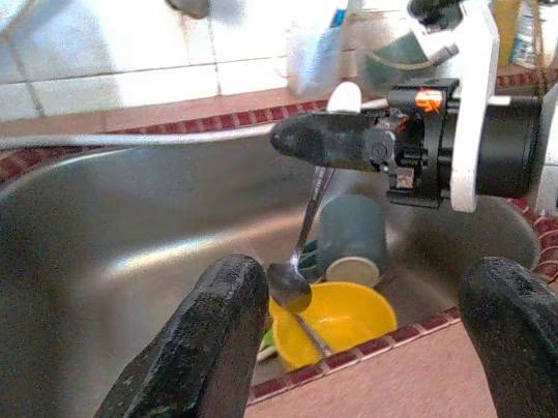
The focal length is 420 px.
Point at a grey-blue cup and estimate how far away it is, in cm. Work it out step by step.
Pixel: (350, 240)
Opposite edges: (319, 236), (385, 242)
Apparent span = √((385 - 319)² + (242 - 236)²) = 66 px
Physical span ≈ 7.2 cm
Depth = focal length × physical span / apparent span = 420 × 7.2 / 66 = 45.8 cm
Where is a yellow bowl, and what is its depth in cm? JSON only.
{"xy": [348, 315], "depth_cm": 39.7}
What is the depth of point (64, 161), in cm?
38.8
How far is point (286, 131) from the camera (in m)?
0.228
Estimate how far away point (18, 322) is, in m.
0.303
